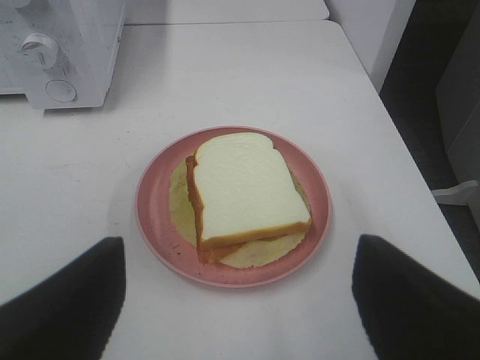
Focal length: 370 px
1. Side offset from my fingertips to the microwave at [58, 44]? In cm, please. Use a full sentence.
The lateral shift required before the jaws line up with the microwave is 20.0 cm left.
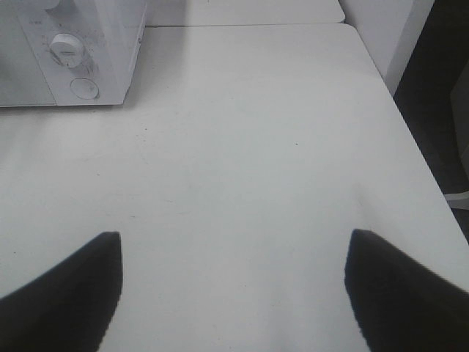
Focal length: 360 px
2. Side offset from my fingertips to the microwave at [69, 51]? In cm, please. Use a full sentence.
The lateral shift required before the jaws line up with the microwave is 18.8 cm left.
